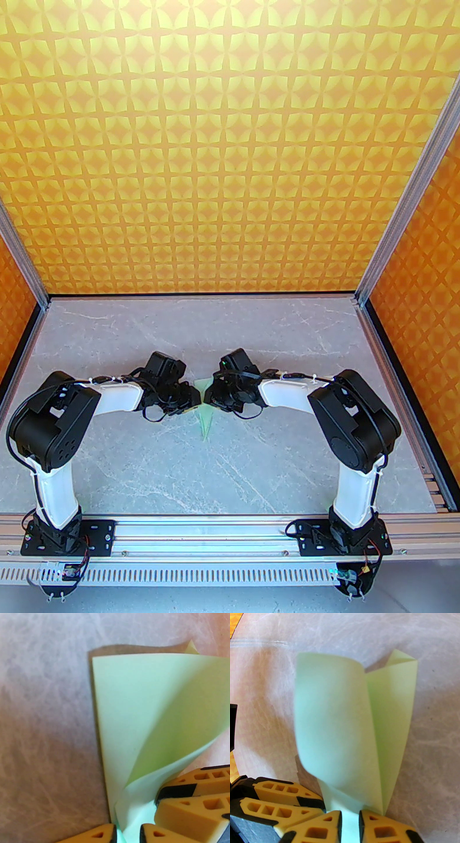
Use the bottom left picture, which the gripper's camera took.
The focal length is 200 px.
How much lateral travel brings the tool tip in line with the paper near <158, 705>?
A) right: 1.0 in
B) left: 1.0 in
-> A
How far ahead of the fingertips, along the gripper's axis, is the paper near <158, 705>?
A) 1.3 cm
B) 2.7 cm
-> B
